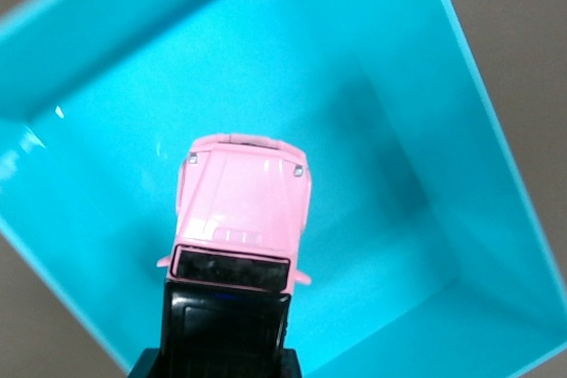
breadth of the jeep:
47 mm
